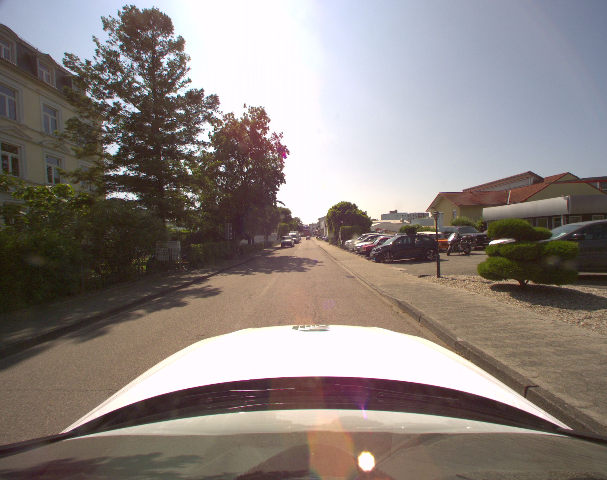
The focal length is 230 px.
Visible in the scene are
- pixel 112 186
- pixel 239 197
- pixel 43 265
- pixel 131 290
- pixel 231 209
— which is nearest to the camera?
pixel 43 265

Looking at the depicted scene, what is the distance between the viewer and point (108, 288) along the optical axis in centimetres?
759

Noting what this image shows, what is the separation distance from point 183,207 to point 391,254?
11.9m

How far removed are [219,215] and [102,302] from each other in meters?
12.8

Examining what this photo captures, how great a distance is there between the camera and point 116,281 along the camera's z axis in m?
8.88

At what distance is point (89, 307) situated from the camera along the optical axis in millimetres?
5583

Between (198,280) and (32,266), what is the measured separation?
462cm

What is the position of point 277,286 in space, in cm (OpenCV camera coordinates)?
(-100, 154, 752)

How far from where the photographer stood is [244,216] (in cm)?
2118

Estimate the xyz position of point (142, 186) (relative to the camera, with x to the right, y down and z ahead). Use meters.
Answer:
(-9.47, -2.93, 12.99)

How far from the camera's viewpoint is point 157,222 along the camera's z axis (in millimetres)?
9292

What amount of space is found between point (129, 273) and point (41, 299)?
2.94m

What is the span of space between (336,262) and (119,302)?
11345mm

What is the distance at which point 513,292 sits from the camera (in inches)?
198

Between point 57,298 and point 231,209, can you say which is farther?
point 231,209

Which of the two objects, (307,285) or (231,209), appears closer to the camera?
(307,285)

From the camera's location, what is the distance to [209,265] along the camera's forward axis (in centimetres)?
1452

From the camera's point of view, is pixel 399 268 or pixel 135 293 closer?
pixel 135 293

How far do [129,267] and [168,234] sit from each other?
2191 mm

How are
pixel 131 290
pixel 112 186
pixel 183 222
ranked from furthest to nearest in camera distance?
pixel 183 222
pixel 112 186
pixel 131 290

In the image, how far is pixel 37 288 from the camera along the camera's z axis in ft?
18.5

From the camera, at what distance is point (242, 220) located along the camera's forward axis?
68.7ft

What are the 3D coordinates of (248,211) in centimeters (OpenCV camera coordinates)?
(-525, -239, 2013)
